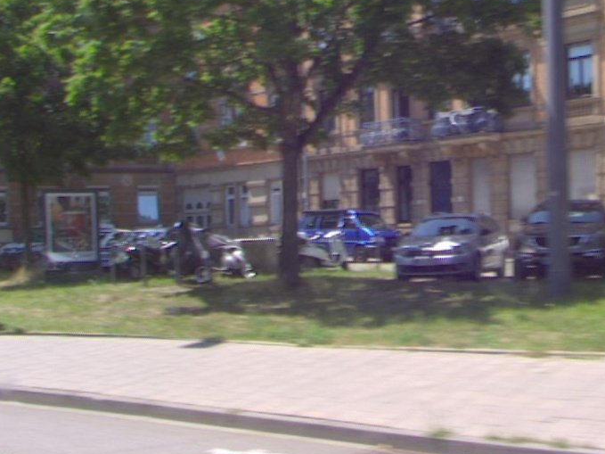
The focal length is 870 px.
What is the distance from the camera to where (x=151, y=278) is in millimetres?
21475

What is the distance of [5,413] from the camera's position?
8640mm

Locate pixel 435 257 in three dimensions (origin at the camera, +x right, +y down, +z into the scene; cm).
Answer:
(261, 58, 1698)

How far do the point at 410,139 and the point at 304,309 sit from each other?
24.2 m

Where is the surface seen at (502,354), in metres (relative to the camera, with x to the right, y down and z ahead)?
(2.16, 1.33, 9.24)

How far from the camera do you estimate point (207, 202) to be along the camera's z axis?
46851 millimetres

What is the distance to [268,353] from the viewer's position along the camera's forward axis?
10541 mm

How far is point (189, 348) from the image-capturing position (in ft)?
37.1

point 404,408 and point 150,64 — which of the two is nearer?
point 404,408

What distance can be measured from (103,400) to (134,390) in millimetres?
354

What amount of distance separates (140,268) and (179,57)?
28.3 feet

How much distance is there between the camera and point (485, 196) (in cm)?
3279

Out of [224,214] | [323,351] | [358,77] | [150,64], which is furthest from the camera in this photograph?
[224,214]

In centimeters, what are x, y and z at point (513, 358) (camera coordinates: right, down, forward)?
(225, 134, 911)

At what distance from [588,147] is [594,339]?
69.7 feet

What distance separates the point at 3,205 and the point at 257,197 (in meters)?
13.3

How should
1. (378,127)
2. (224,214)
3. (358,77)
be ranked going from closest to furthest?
1. (358,77)
2. (378,127)
3. (224,214)

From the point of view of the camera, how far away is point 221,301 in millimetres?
16544

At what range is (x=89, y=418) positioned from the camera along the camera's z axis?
27.1 ft

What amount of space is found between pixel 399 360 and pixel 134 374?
282cm

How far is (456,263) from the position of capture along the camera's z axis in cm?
1691

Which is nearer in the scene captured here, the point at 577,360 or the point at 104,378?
the point at 577,360
